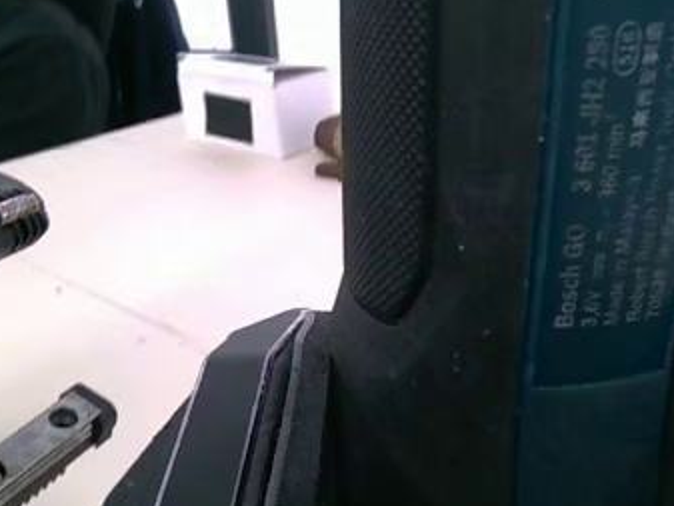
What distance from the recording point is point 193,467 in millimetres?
63

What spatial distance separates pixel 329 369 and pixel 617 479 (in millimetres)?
29

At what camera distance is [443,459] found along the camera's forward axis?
0.068 metres

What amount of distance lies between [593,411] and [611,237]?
0.016 metres

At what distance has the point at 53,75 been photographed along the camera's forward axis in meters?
0.918

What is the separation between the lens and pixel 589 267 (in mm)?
60

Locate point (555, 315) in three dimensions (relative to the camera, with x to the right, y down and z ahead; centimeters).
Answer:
(1.8, 0.5, 6.1)

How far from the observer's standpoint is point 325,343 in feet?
0.266

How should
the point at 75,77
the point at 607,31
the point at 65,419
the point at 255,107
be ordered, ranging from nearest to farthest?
the point at 607,31
the point at 65,419
the point at 255,107
the point at 75,77

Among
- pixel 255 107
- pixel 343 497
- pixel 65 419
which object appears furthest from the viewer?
pixel 255 107

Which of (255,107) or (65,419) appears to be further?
(255,107)

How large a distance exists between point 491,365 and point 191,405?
2.7 centimetres

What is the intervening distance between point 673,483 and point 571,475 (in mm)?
13

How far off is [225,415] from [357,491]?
0.018 m

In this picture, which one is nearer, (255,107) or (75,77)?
(255,107)

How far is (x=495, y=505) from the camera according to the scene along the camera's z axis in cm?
6.8

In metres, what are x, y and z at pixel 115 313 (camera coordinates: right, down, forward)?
(-0.116, 0.033, 0.421)

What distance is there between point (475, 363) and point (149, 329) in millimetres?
356

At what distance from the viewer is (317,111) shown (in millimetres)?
697

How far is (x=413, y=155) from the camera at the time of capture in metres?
0.063

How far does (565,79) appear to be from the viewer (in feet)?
0.187

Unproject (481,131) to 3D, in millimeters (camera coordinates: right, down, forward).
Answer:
(11, -9, 59)
